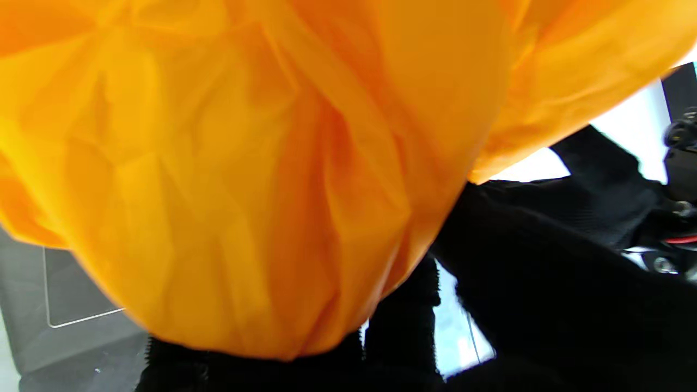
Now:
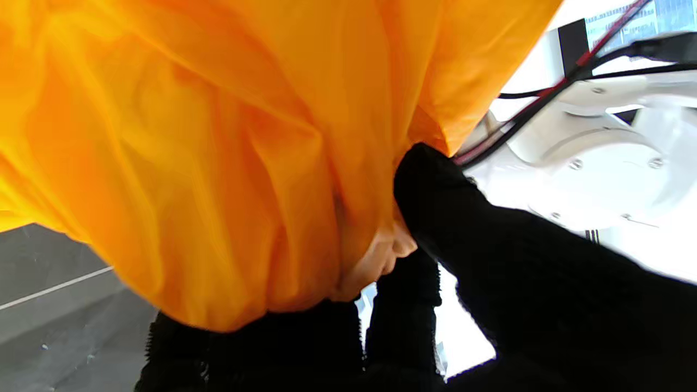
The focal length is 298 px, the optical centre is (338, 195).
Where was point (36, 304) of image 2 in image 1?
[102, 322]
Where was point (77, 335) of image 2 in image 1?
[131, 358]
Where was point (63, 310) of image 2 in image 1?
[124, 331]
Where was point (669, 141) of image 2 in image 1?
out of view
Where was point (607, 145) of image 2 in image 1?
out of view
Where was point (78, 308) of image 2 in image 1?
[137, 331]
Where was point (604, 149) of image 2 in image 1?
out of view
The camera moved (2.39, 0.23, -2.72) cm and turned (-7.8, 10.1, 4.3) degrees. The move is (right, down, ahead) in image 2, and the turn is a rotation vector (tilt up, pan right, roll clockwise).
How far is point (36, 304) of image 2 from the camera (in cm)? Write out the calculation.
Same point in image 1: (102, 322)
Lens distortion: small
With the camera's turn undone = (102, 322) rotated by (7.8, -10.1, -4.3) degrees = (30, 314)
Disparity in y = 314 − 304 = 10 px
Pixels from centre = 314 − 195 = 119 px
Depth = (focal length × move down − pixels from centre × move ahead) / disparity = (298 × 0.23 − 119 × (-2.72)) / 10 = (68.54 − (-323.68)) / 10 = 392.22 / 10 = 39.2 cm
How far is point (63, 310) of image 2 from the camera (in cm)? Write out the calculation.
Same point in image 1: (124, 331)
Lens distortion: small
With the camera's turn undone = (124, 331) rotated by (7.8, -10.1, -4.3) degrees = (60, 320)
Disparity in y = 320 − 310 = 10 px
Pixels from centre = 320 − 195 = 125 px
Depth = (focal length × move down − pixels from centre × move ahead) / disparity = (298 × 0.23 − 125 × (-2.72)) / 10 = (68.54 − (-340)) / 10 = 408.54 / 10 = 40.9 cm
